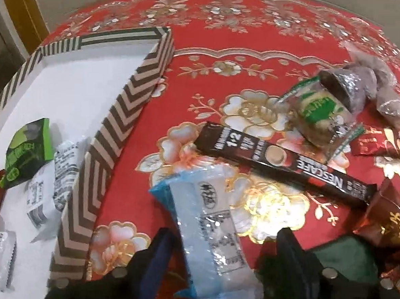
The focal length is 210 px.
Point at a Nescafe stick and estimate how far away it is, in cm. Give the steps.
Position in the image: (287, 164)
Endpoints: (280, 180), (291, 150)
Size in pixels = sqrt((291 - 280)**2 + (180 - 150)**2) = 32 px
True size ~ 2.3 cm
Depth = focal length * true size / size in pixels = 210 * 2.3 / 32 = 15.1 cm
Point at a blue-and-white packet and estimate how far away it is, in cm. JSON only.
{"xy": [209, 232], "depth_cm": 10.4}
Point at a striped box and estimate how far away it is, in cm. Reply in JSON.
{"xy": [114, 123], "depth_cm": 12.1}
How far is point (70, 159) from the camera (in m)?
0.114
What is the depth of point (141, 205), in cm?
13.0
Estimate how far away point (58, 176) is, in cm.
10.8
